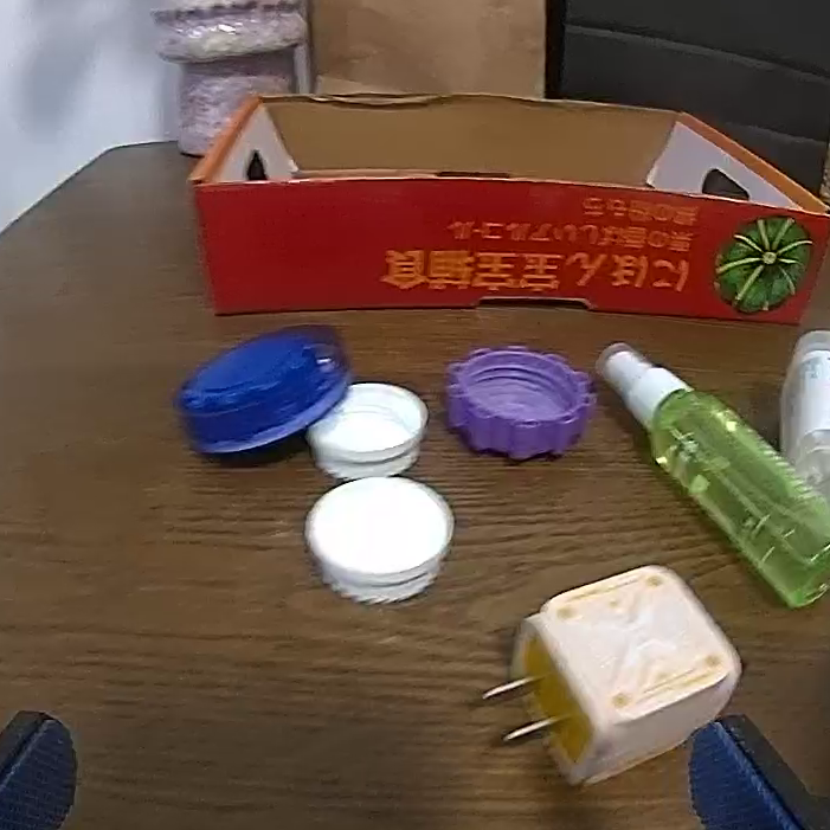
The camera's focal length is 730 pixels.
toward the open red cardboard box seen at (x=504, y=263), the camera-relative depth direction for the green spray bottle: farther
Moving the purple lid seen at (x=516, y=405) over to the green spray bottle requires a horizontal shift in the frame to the right.
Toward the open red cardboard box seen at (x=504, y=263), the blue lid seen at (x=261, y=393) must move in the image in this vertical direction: up.
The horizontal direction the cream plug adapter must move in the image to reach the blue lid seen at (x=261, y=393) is left.
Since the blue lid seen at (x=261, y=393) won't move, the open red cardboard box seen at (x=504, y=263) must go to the left in the image to meet it.
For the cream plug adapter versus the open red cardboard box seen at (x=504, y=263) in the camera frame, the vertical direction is down.
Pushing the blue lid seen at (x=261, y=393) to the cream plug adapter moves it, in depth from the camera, closer
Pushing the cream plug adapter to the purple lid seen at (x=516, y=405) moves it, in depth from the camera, farther
